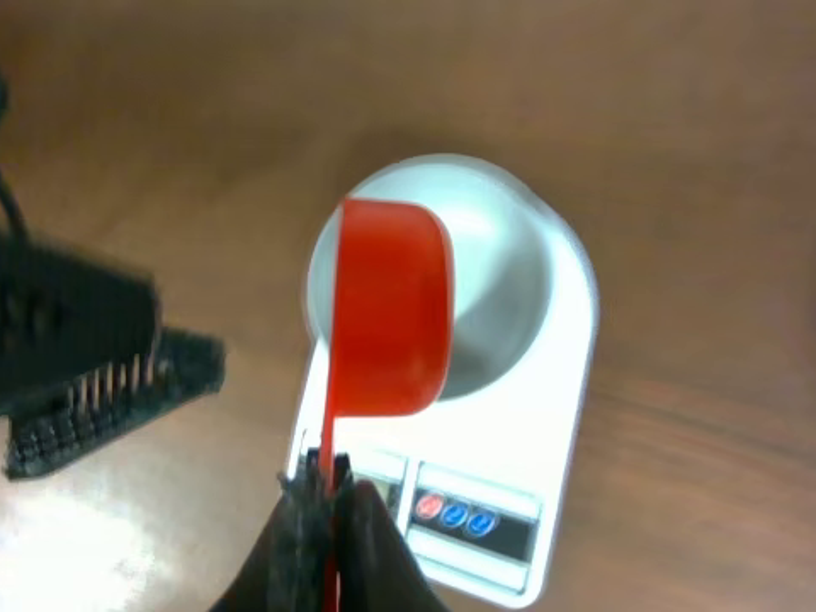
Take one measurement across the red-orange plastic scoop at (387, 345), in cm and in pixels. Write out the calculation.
Physical size ~ 2.8 cm
Edge pixels: (329, 340), (450, 351)
Apparent size = sqrt((450 - 329)**2 + (351 - 340)**2) = 121 px
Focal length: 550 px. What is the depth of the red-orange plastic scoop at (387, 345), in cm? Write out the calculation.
Distance = focal length * physical size / apparent size = 550 * 2.8 / 121 = 12.7 cm
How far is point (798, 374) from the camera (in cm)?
27.0
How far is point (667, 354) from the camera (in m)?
0.293
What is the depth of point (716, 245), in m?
0.294
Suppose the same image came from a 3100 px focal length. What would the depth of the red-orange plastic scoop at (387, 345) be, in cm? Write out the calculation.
Distance = focal length * physical size / apparent size = 3100 * 2.8 / 121 = 71.7 cm
